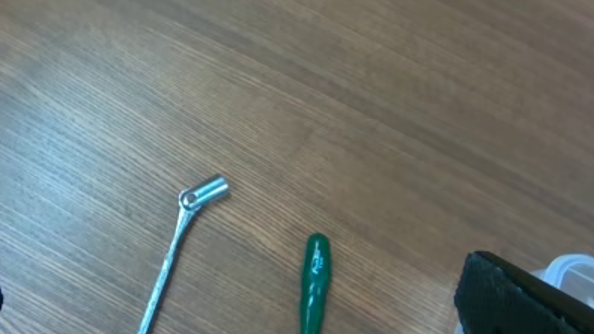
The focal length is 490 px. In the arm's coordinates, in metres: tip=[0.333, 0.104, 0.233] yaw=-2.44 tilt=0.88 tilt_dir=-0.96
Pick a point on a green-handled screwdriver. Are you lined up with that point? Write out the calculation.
Green-handled screwdriver: at (316, 271)
Where the gripper would land if lowered vertically: (187, 304)
Offset right in the picture ≈ 0.085 m
Offset up in the picture ≈ 0.021 m
Picture right, in the arm's axes = (cos(yaw), sin(yaw)) = (cos(-2.44), sin(-2.44)) = (-0.764, -0.645)
Picture up, in the arm's axes = (-sin(yaw), cos(yaw)) = (0.645, -0.764)
Move = offset right × picture right + offset up × picture up = 0.085 × (-0.764, -0.645) + 0.021 × (0.645, -0.764) = (-0.051, -0.071) m
Target = tip + move = (0.333, 0.104) + (-0.051, -0.071) = (0.282, 0.033) m
Distance to move = √((-0.051)² + (-0.071)²) = 0.087 m
Lined up (within 0.02 m)? 0.087 ≥ 0.02, so no
